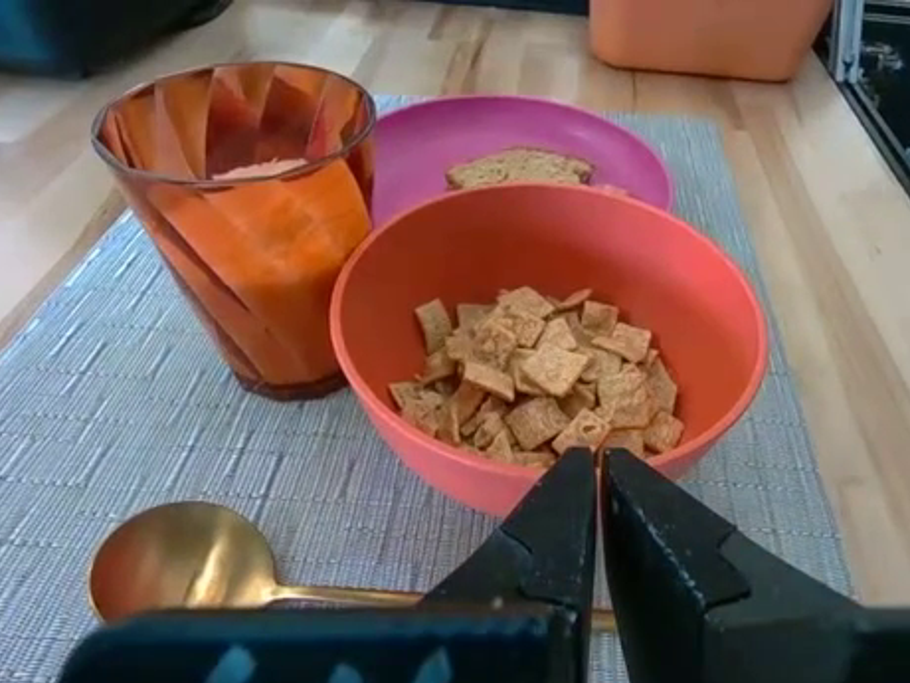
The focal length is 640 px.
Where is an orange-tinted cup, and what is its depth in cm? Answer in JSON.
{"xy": [254, 236], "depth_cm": 20.8}
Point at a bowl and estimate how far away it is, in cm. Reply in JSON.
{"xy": [558, 238], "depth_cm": 27.9}
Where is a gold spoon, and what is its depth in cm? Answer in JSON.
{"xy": [184, 557], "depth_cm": 21.0}
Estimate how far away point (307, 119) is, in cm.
26.2
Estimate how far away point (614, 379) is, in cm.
24.0
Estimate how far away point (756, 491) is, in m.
0.26
